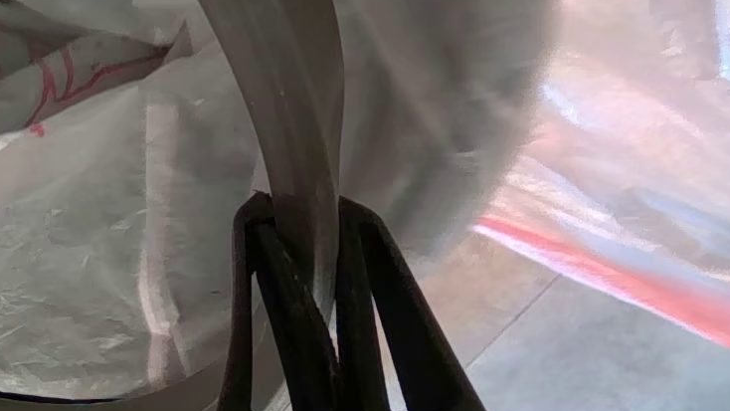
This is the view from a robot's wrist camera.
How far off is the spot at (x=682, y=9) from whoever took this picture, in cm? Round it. 27 cm
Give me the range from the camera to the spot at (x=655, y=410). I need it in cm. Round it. 70 cm
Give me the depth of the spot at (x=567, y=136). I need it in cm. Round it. 31 cm
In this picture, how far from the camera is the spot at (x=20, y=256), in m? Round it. 0.19 m
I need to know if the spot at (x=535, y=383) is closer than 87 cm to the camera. yes
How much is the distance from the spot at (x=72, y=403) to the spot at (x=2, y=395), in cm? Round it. 3 cm
